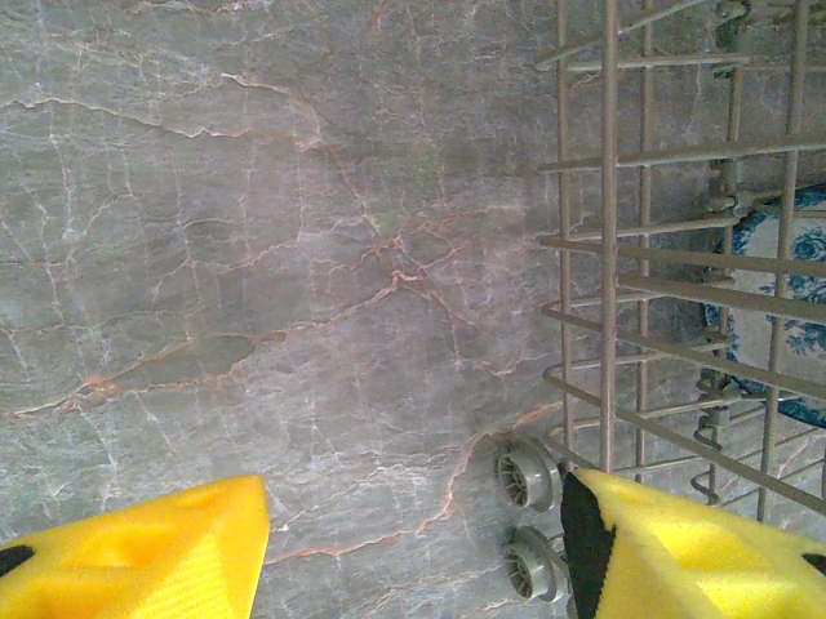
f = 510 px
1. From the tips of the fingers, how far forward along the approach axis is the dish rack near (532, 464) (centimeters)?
~11.8 cm
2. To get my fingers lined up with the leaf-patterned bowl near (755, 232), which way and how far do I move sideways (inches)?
right: 6.7 in
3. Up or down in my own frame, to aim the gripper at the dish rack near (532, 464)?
down
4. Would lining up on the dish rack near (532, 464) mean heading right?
yep
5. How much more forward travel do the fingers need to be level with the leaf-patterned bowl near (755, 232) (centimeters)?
~17.6 cm
